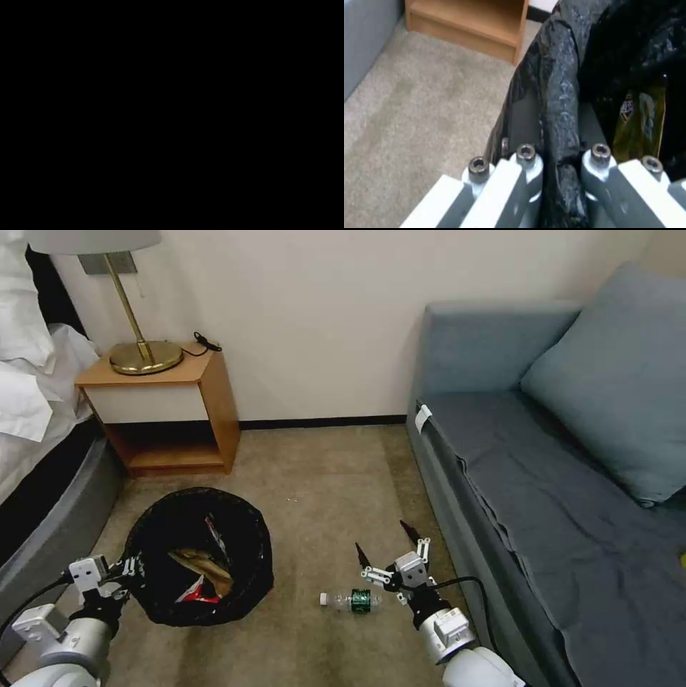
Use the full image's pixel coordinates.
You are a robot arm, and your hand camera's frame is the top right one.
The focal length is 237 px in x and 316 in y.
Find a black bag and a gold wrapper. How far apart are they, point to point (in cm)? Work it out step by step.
Black bag: pixel (662, 11), depth ≈ 17.3 cm
Gold wrapper: pixel (640, 117), depth ≈ 21.1 cm
Gap in the image plane ≈ 6.1 cm
Depth gap = 21.1 − 17.3 = 3.8 cm
Total distance = √(gap in the image plane² + depth gap²) = √(6.1² + 3.8²) = 7.2 cm
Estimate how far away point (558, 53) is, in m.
0.11
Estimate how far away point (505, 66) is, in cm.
83.0
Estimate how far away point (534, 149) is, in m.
0.09
